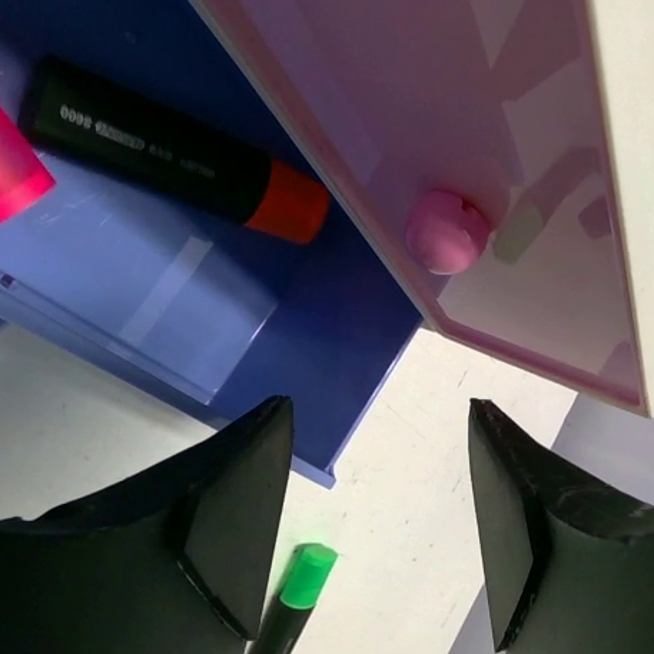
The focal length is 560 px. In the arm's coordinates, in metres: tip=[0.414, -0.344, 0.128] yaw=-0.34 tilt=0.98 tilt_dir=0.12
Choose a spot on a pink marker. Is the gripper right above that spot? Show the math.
Pink marker: at (0, 178)
Spot straight below the gripper: (150, 309)
Error right in the picture ~ -0.041 m
Error up in the picture ~ 0.058 m
Picture right, in the arm's axes = (cos(yaw), sin(yaw)) = (cos(-0.34), sin(-0.34)) = (0.943, -0.333)
Picture up, in the arm's axes = (-sin(yaw), cos(yaw)) = (0.333, 0.943)
Move = error right * picture right + error up * picture up = -0.041 * (0.943, -0.333) + 0.058 * (0.333, 0.943) = (-0.019, 0.068) m
Goal = tip + move = (0.414, -0.344) + (-0.019, 0.068) = (0.395, -0.276) m
Length of the move = sqrt((-0.019)**2 + 0.068**2) = 0.071 m
Lined up (within 0.02 m)? 0.071 >= 0.02, so no
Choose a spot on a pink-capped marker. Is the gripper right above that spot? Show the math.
Pink-capped marker: at (448, 232)
Spot straight below the gripper: (150, 309)
Error right in the picture ~ 0.006 m
Error up in the picture ~ 0.050 m
Picture right, in the arm's axes = (cos(yaw), sin(yaw)) = (cos(-0.34), sin(-0.34)) = (0.943, -0.333)
Picture up, in the arm's axes = (-sin(yaw), cos(yaw)) = (0.333, 0.943)
Move = error right * picture right + error up * picture up = 0.006 * (0.943, -0.333) + 0.050 * (0.333, 0.943) = (0.022, 0.045) m
Goal = tip + move = (0.414, -0.344) + (0.022, 0.045) = (0.436, -0.299) m
Length of the move = sqrt(0.022**2 + 0.045**2) = 0.050 m
Lined up (within 0.02 m)? 0.050 >= 0.02, so no
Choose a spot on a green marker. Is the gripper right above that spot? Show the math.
Green marker: at (289, 611)
Spot straight below the gripper: (150, 309)
Error right in the picture ~ 0.030 m
Error up in the picture ~ -0.197 m
Picture right, in the arm's axes = (cos(yaw), sin(yaw)) = (cos(-0.34), sin(-0.34)) = (0.943, -0.333)
Picture up, in the arm's axes = (-sin(yaw), cos(yaw)) = (0.333, 0.943)
Move = error right * picture right + error up * picture up = 0.030 * (0.943, -0.333) + (-0.197) * (0.333, 0.943) = (-0.037, -0.196) m
Goal = tip + move = (0.414, -0.344) + (-0.037, -0.196) = (0.377, -0.540) m
Length of the move = sqrt((-0.037)**2 + (-0.196)**2) = 0.199 m
Lined up (within 0.02 m)? 0.199 >= 0.02, so no
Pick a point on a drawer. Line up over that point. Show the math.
Drawer: at (611, 135)
Spot straight below the gripper: (150, 309)
Error right in the picture ~ -0.006 m (as if seen from straight overhead; perspective puts the point's pixel right of the landing spot)
Error up in the picture ~ 0.075 m
Picture right, in the arm's axes = (cos(yaw), sin(yaw)) = (cos(-0.34), sin(-0.34)) = (0.943, -0.333)
Picture up, in the arm's axes = (-sin(yaw), cos(yaw)) = (0.333, 0.943)
Move = error right * picture right + error up * picture up = -0.006 * (0.943, -0.333) + 0.075 * (0.333, 0.943) = (0.019, 0.073) m
Goal = tip + move = (0.414, -0.344) + (0.019, 0.073) = (0.433, -0.271) m
Length of the move = sqrt(0.019**2 + 0.073**2) = 0.075 m
Lined up to begin with (within 0.02 m)? 0.075 >= 0.02, so no
